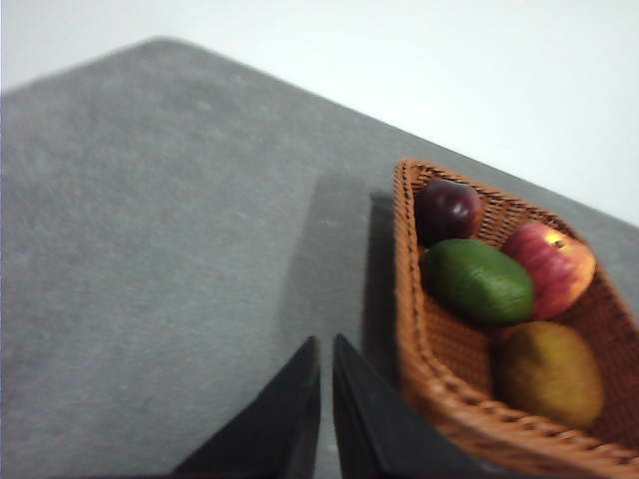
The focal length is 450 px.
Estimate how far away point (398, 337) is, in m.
0.23
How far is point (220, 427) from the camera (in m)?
0.22
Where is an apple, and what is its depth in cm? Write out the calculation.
Location: (560, 263)
Edges: (534, 222), (571, 305)
Span in the image = √((571 - 534)² + (305 - 222)²) = 91 px
Physical span ≈ 7.2 cm
Distance = focal length × physical span / span in the image = 450 × 7.2 / 91 = 35.6 cm
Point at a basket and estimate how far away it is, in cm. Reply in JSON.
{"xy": [542, 444], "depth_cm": 22.2}
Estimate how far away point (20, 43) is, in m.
0.69
